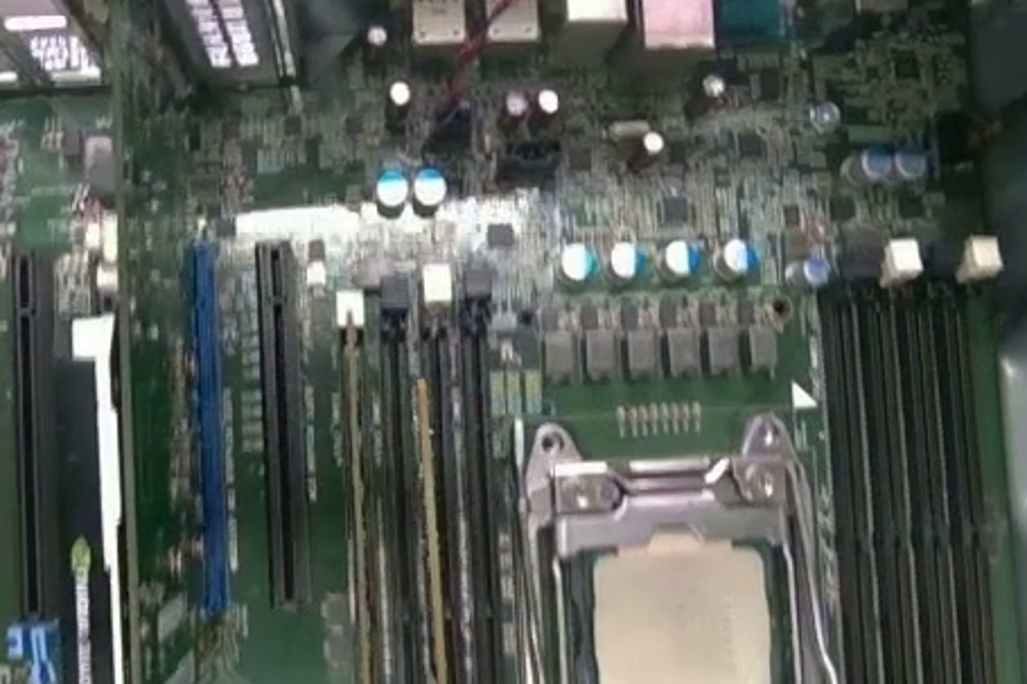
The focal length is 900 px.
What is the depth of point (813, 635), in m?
0.224
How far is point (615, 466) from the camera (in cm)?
22.4
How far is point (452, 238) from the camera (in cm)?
23.0
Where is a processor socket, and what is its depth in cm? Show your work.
Position in the image: (682, 649)
Edge pixels: (539, 628), (825, 616)
Size in pixels = √((825 − 539)² + (628 − 616)²) = 286 px
True size ≈ 7.2 cm
Depth = focal length × true size / size in pixels = 900 × 7.2 / 286 = 22.7 cm
